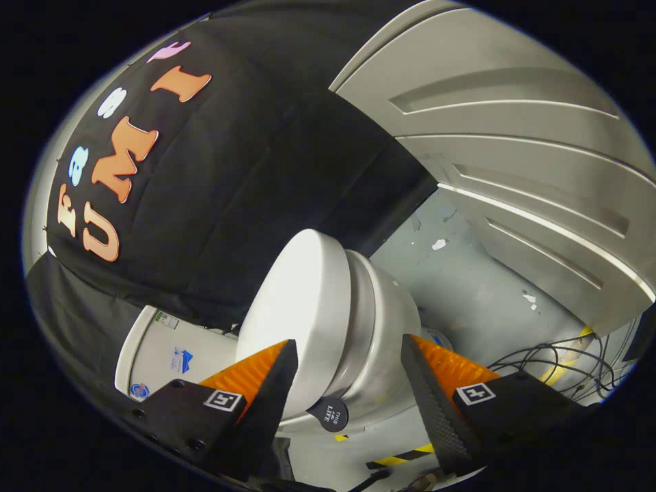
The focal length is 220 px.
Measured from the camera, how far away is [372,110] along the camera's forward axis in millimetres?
221

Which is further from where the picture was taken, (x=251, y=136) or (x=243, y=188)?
(x=243, y=188)

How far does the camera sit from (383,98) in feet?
0.562

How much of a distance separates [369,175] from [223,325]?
3.896 feet

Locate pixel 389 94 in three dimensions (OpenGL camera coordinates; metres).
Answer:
(0.052, 0.163, -0.157)

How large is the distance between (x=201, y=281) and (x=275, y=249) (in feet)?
1.461

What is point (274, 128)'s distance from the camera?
0.696 m

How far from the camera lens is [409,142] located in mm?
244

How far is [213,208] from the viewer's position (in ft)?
2.645

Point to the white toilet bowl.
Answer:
(382, 327)

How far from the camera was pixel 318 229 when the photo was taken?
93.3 centimetres

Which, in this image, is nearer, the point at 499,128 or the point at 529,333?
the point at 499,128

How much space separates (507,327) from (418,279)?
0.267 metres

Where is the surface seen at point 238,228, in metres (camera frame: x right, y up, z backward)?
(-0.367, 0.084, -0.870)

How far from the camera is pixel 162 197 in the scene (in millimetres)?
726

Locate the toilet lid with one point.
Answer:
[296,307]

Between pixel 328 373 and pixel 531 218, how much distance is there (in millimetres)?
241

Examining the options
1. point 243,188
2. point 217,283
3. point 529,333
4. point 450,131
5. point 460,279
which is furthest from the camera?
point 217,283

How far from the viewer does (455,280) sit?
1.390 ft
